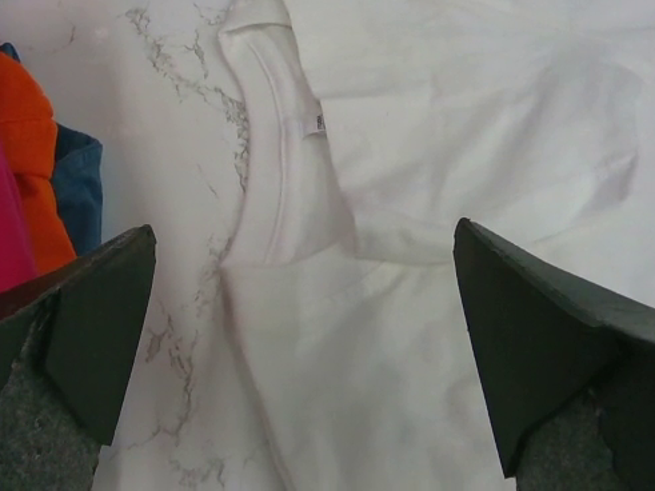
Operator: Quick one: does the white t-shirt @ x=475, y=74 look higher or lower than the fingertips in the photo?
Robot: The white t-shirt @ x=475, y=74 is higher in the photo.
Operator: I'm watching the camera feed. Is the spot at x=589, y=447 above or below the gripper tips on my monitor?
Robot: The spot at x=589, y=447 appears below the gripper tips in the photo.
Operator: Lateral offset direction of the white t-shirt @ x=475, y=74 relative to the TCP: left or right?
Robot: Going by the photo, right.
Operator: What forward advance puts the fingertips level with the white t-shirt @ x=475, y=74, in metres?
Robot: 0.135 metres or so.
